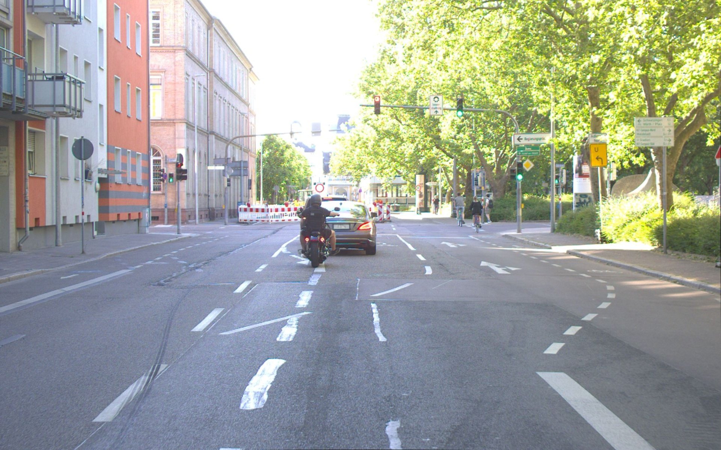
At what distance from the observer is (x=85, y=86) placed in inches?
1449

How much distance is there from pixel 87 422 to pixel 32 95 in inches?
891

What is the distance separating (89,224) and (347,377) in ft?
110

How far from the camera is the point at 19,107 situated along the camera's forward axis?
30.0 m

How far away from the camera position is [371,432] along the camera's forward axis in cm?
853

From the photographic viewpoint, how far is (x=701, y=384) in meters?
10.9

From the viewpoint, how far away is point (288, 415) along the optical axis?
29.8 feet

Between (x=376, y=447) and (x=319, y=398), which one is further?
(x=319, y=398)

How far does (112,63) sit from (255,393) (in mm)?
38711

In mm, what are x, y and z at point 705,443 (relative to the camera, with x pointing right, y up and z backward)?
(2192, -1403, -8127)

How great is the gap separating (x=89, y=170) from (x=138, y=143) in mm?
9022

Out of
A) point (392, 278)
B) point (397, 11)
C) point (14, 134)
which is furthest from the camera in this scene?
point (397, 11)

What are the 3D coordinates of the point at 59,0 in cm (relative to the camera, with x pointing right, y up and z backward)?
(-827, 605, -3564)

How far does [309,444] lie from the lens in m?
8.06

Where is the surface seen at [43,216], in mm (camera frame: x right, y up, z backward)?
(-8838, 123, -36123)

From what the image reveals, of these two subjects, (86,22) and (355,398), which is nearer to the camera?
(355,398)

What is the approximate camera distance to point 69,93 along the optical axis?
3569 centimetres

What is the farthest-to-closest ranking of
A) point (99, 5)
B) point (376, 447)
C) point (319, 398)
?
point (99, 5) → point (319, 398) → point (376, 447)

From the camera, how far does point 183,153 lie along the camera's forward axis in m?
74.4

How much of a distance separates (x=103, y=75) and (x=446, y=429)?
38016 millimetres

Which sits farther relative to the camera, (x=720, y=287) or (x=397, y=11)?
(x=397, y=11)

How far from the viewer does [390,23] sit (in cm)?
4746

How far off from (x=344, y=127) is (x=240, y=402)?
225 feet
